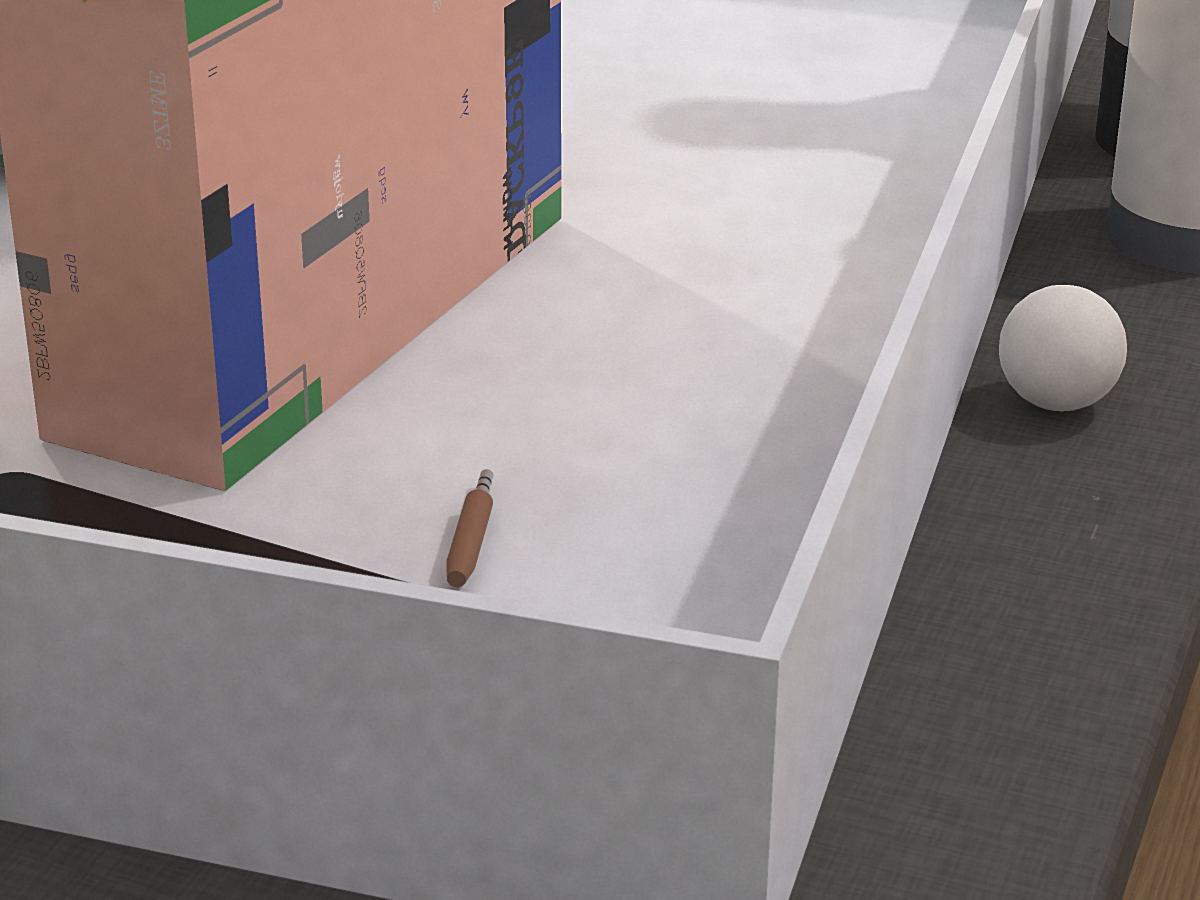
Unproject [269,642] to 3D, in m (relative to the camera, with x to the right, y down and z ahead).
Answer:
(-0.064, 0.037, 0.461)

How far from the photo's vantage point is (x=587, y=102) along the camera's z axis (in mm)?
855

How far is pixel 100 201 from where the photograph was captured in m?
0.591

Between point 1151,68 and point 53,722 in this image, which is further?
point 1151,68

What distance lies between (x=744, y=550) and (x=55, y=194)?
19.4 cm

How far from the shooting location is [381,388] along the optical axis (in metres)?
0.668

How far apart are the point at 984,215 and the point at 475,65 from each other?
15.3 cm

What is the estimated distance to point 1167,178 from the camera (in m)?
0.731

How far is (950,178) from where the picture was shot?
2.617 feet

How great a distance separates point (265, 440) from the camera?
63.0 centimetres

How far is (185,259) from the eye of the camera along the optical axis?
0.587m

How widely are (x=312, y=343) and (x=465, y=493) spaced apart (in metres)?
0.062

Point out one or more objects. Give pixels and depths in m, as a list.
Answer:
- plug (470,531): 0.589 m

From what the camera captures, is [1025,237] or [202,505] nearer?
[202,505]

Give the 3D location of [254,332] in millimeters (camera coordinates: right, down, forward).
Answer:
(-89, -30, 612)

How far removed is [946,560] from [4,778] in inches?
9.33

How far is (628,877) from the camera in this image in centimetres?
46.4
